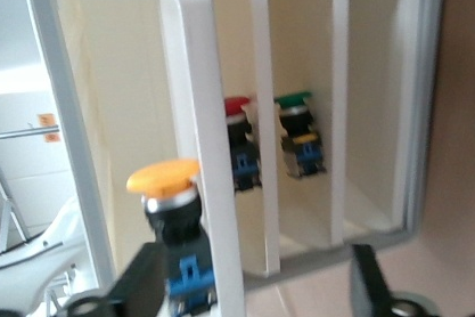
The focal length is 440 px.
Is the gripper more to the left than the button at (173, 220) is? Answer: No
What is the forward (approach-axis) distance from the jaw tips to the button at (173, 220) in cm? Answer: 9.4 cm
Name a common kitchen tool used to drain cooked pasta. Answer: A colander
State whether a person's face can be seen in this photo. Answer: No, there is no face in view.
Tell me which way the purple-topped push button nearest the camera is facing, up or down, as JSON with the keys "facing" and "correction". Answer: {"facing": "up", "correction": "The push button nearest the camera has an orange top, not a purple one."}
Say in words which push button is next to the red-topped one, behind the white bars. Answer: The green-topped push button is next to the red-topped one.
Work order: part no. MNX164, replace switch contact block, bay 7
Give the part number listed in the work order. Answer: MNX164
